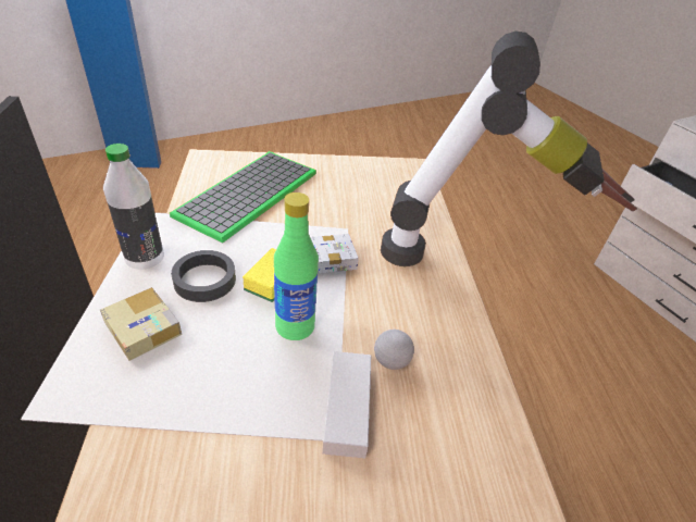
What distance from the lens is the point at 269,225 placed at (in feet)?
3.02

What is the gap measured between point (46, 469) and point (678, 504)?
1.78 metres

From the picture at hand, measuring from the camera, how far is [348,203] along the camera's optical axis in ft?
3.28

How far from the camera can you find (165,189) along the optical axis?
2514 millimetres

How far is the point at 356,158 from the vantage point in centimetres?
114.3

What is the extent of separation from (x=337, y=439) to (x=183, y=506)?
0.601 feet

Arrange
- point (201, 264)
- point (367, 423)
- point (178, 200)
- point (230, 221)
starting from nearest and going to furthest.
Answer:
point (367, 423)
point (201, 264)
point (230, 221)
point (178, 200)

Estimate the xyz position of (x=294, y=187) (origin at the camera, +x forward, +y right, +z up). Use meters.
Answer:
(1.007, -0.112, 0.153)

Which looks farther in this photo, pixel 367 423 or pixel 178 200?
pixel 178 200

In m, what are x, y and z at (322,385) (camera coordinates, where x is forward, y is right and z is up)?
(0.663, -0.035, -0.170)

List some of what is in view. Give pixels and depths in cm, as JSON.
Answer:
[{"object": "bottle", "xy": [296, 272], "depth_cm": 62.7}, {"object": "block", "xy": [348, 406], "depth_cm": 60.8}, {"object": "box", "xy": [140, 323], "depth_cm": 68.1}]

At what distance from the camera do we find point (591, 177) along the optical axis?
67.3cm

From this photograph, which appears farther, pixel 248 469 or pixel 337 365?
pixel 337 365

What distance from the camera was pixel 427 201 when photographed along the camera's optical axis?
788 mm

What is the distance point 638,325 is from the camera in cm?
204.9

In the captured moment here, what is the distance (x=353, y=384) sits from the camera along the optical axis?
0.63 meters

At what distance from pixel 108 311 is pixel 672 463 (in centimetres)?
176.5

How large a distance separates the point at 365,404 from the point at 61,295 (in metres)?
0.96
